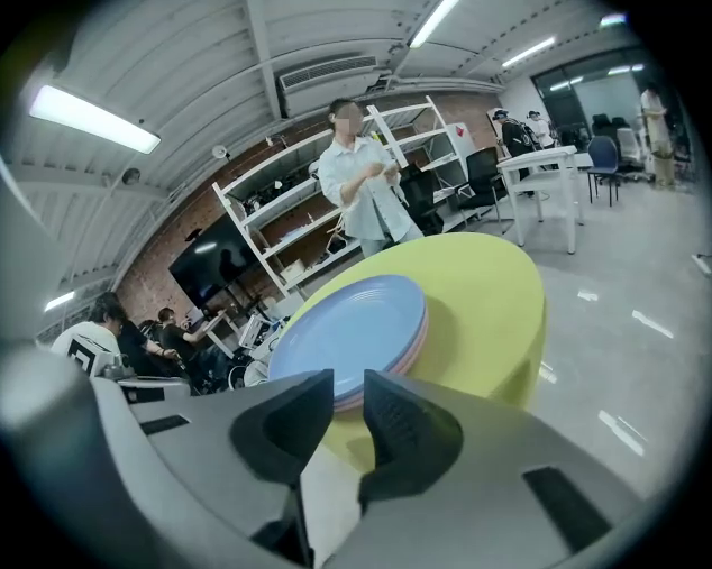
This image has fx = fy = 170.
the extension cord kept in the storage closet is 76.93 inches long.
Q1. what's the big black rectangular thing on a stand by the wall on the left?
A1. a tv or display screen

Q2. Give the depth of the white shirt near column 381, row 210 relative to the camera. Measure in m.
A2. 0.98 meters

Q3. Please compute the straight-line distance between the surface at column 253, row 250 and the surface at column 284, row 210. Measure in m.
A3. 0.82 meters

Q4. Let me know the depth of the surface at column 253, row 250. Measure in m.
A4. 1.61 meters

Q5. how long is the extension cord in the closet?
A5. the extension cord is 76.93 inches long.

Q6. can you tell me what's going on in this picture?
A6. a gripper is held near a stack of plates on a round yellow-green surface in an office-like room, with several people around.

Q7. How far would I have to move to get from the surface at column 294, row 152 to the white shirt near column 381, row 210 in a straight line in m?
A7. 1.38 meters

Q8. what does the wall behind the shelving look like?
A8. reddish-brown brick

